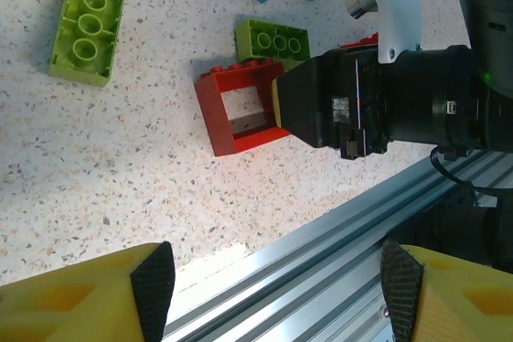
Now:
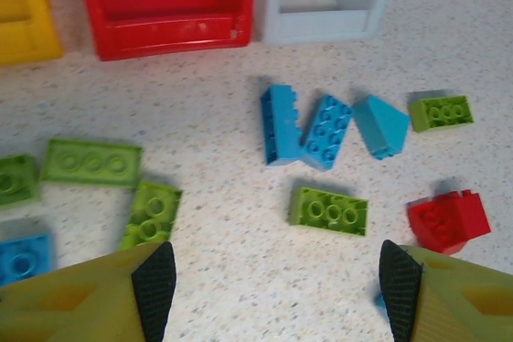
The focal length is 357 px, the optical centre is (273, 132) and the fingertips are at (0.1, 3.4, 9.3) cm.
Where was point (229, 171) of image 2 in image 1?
out of view
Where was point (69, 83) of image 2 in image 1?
out of view
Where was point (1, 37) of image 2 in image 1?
out of view
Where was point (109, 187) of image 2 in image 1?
out of view
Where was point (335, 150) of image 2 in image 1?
out of view
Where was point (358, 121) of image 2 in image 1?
out of view
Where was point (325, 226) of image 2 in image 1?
[275, 55]
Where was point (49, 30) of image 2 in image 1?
out of view
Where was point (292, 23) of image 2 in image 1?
out of view
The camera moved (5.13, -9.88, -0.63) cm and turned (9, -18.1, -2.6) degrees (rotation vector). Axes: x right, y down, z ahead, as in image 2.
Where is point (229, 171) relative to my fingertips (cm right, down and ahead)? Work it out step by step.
Match in image 1: out of view, so can't triangulate
Depth by eye ≈ 29.7 cm
Right of the camera = (x − centre x) × depth ÷ focal length = (229 − 273) × 29.7 ÷ 357 = -3.7 cm
Down from the camera = (y − centre y) × depth ÷ focal length = (171 − 132) × 29.7 ÷ 357 = 3.2 cm
Offset = (right, down, depth) − fingertips = (-3.7, 3.2, 29.7) − (0.1, 3.4, 9.3) = (-3.8, -0.2, 20.4) cm
Is that point where the fingertips would close? no
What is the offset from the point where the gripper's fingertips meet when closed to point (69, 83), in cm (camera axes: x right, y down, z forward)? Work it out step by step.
Match in image 1: out of view, so can't triangulate
Depth by eye ≈ 27.2 cm
Right of the camera ≈ -15.7 cm
Down from the camera ≈ -3.7 cm
Offset = (right, down, depth) − fingertips = (-15.7, -3.7, 27.2) − (0.1, 3.4, 9.3) = (-15.8, -7.1, 17.9) cm
Is that point where the fingertips would close? no
